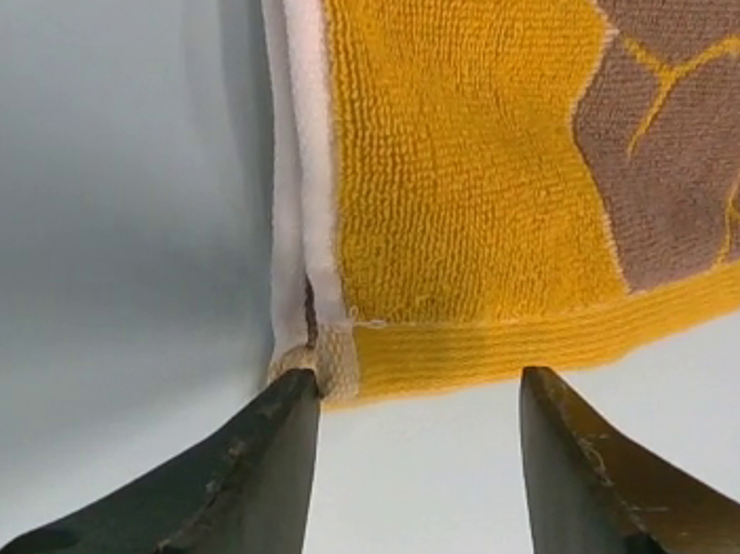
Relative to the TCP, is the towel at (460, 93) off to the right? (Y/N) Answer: Y
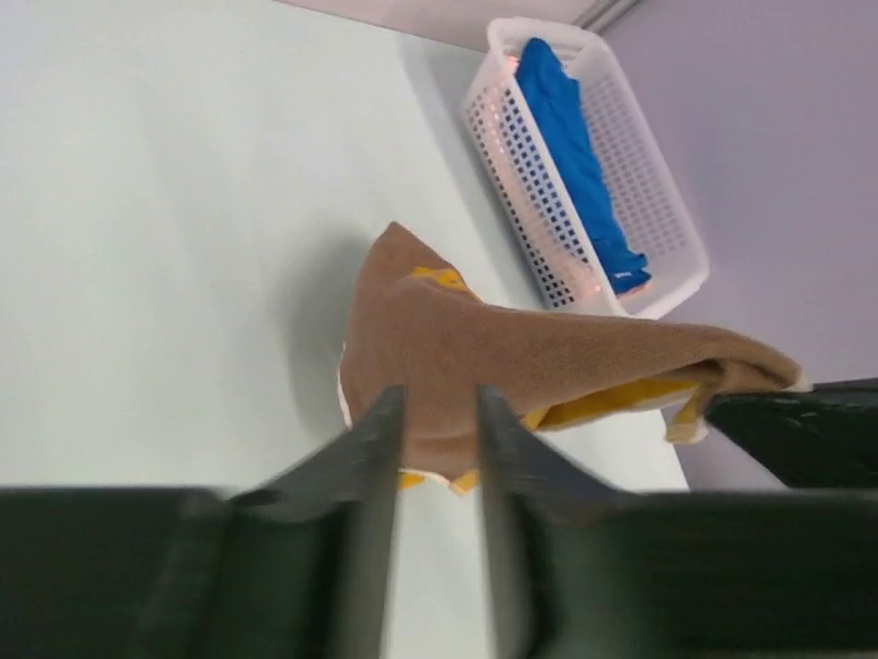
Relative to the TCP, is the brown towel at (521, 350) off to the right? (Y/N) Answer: Y
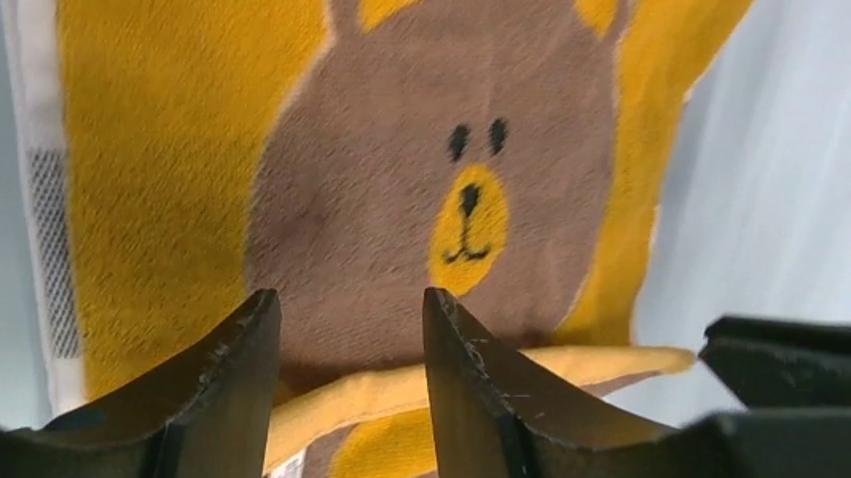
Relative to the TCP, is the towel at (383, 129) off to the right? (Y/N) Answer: Y
